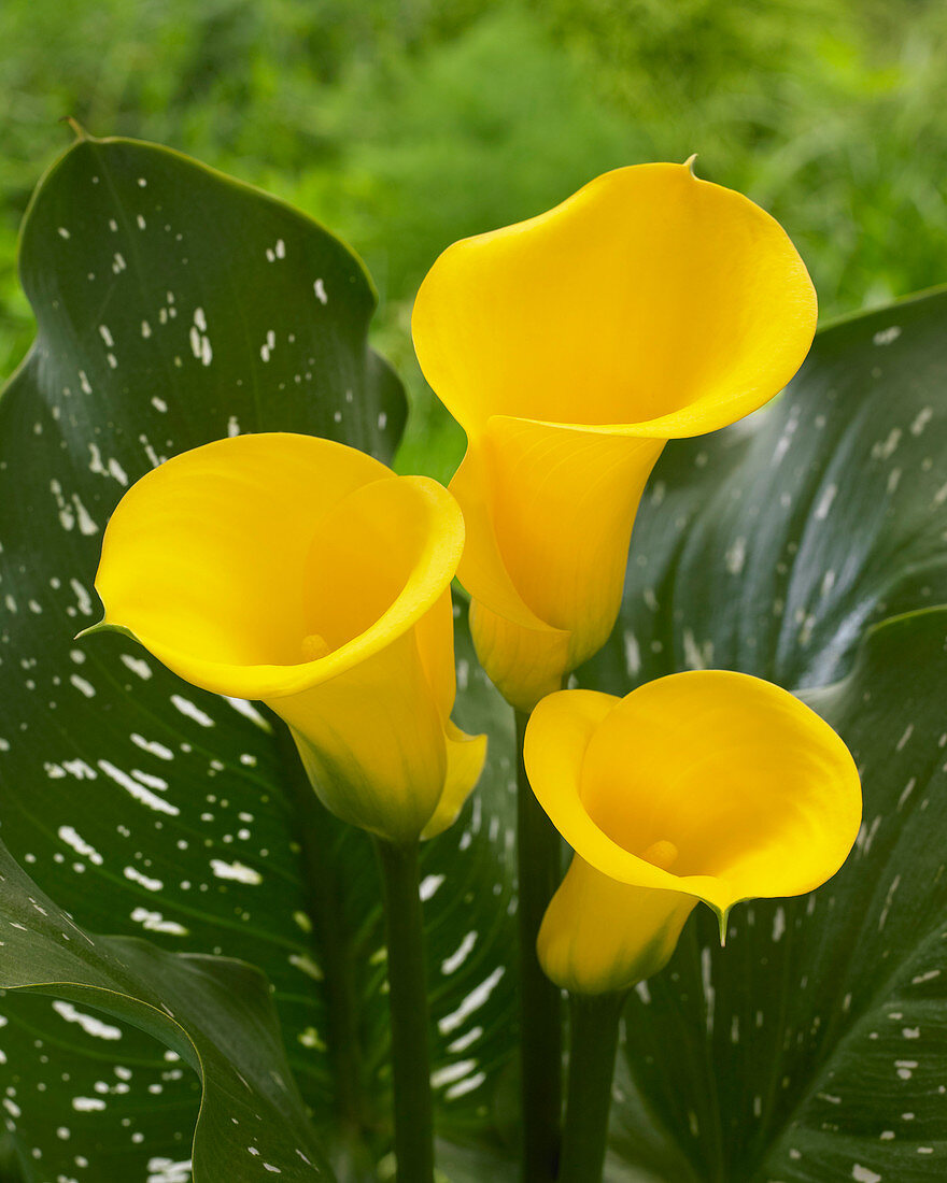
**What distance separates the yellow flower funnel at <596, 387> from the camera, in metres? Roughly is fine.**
Around 0.33 m.

